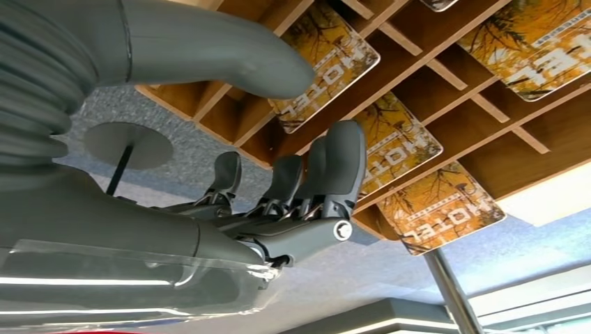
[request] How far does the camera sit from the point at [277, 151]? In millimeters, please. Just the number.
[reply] 204
